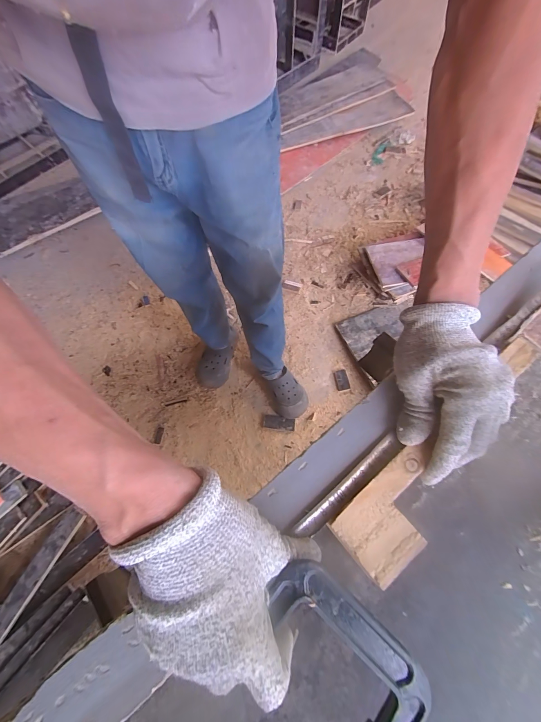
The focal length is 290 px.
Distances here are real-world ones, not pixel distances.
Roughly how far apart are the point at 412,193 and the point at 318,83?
3.452 feet

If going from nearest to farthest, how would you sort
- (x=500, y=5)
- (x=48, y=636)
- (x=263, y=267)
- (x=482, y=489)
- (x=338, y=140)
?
1. (x=500, y=5)
2. (x=482, y=489)
3. (x=263, y=267)
4. (x=48, y=636)
5. (x=338, y=140)

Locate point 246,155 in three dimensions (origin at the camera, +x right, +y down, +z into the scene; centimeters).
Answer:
(-3.8, -32.3, 46.1)

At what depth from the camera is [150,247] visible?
0.648 m

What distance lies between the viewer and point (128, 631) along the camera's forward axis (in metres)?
0.226

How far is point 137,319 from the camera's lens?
1.335 metres

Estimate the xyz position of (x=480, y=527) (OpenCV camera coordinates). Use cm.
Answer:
(21.3, 16.9, 29.7)

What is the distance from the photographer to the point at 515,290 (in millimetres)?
361

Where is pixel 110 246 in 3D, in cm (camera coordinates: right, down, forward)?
(-81.2, -58.3, 149.0)

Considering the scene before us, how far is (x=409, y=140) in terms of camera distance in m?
1.974

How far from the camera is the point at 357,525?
0.249 m

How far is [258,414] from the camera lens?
1135 mm

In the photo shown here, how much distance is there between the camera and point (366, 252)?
1.369m

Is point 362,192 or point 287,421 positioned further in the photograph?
point 362,192

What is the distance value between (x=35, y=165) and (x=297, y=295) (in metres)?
1.878

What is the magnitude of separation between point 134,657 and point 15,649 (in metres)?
0.941

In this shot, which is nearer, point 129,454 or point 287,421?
point 129,454

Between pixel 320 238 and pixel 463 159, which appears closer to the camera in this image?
pixel 463 159

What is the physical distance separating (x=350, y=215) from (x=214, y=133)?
1.394 meters

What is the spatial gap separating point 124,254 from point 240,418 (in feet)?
3.359

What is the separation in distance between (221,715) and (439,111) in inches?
21.79

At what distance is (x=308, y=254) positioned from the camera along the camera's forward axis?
1.498 m

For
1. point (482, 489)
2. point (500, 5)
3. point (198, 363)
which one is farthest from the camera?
point (198, 363)
